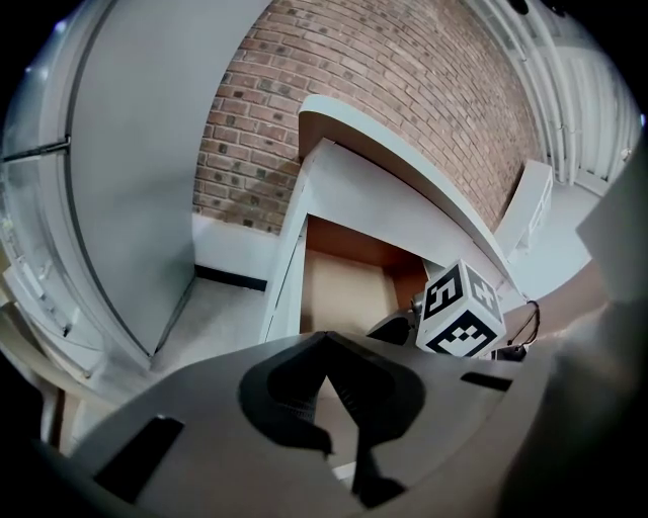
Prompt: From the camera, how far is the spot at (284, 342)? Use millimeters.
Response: 88 millimetres

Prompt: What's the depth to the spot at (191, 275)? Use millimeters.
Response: 670 millimetres

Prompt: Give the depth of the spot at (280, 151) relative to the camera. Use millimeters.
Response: 530 millimetres

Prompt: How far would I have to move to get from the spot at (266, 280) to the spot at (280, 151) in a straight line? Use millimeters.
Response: 650 millimetres

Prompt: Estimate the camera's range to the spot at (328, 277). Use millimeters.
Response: 308 millimetres

